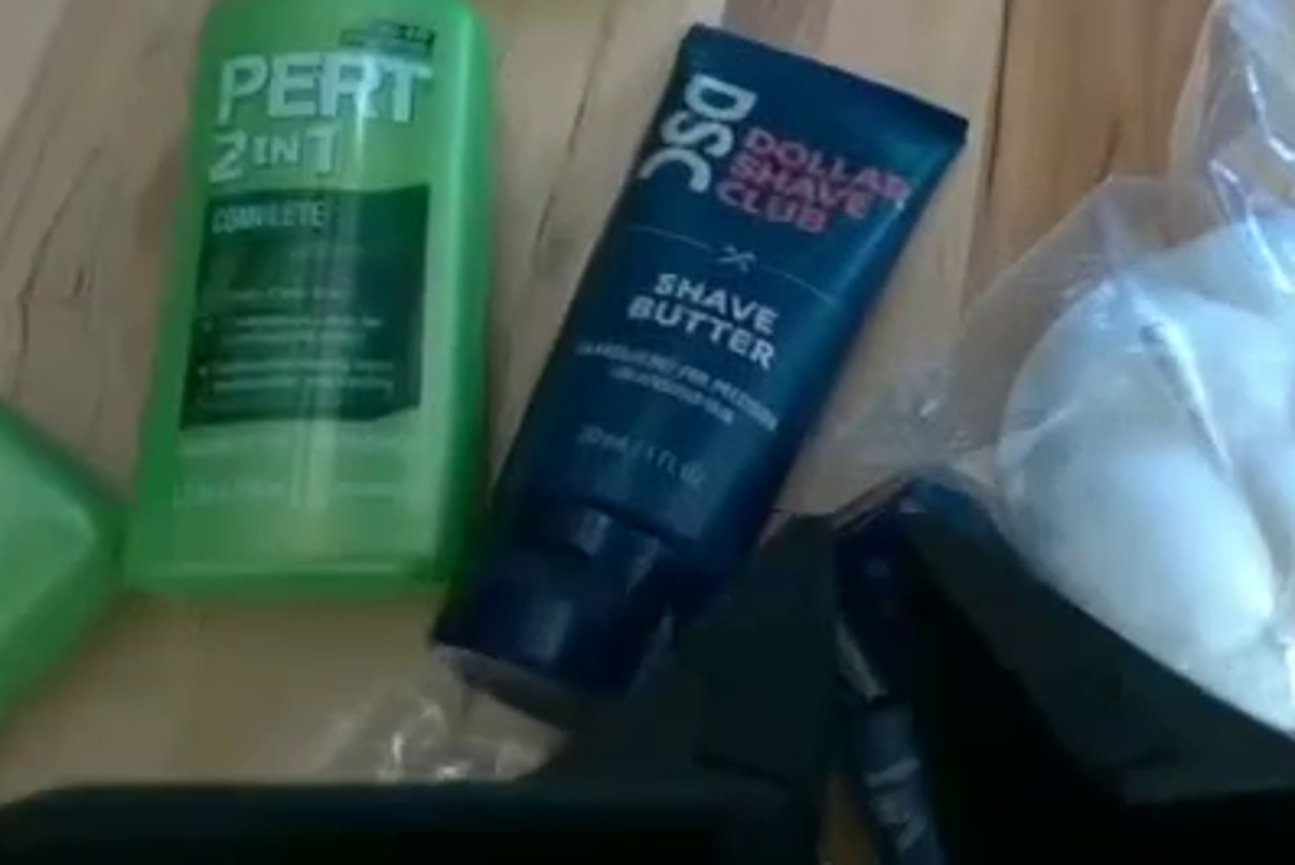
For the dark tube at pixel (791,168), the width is 3.1 centimetres.
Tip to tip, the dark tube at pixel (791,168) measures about 8.8 centimetres.
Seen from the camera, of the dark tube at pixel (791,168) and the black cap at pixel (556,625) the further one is the dark tube.
